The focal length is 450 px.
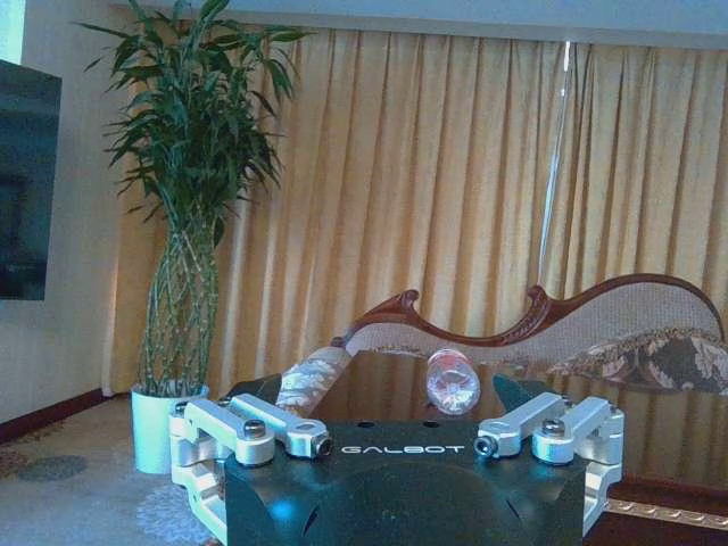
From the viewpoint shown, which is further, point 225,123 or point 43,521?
point 225,123

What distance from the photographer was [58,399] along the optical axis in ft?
7.76

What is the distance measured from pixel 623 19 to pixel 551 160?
0.72 meters

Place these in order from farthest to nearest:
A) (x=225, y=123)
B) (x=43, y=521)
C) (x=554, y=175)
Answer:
(x=554, y=175), (x=225, y=123), (x=43, y=521)

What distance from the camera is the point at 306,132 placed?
2627 mm

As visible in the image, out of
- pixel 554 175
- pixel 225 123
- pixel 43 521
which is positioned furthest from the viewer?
pixel 554 175

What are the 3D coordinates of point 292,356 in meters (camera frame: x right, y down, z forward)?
(-0.430, 0.456, 2.631)

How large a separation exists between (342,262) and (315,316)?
0.36m

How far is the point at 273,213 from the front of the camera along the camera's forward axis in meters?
2.65

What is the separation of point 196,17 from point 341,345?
1.96 m

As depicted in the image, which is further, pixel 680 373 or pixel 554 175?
pixel 554 175

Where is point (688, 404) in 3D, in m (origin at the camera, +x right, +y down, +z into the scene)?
(0.523, 0.204, 0.720)

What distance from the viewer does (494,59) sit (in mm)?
2532

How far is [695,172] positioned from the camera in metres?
2.46

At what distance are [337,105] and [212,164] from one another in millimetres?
994

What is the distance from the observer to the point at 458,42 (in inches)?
100.22

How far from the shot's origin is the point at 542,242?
8.186 ft

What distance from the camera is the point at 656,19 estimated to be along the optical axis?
2.13 metres

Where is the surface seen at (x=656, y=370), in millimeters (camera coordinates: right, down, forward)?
(1101, 346, 1681)

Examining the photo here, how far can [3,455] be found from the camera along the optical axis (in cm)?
194.7

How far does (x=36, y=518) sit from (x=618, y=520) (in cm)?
189.5

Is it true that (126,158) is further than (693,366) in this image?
Yes

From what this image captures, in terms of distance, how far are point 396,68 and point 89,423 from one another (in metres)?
2.58
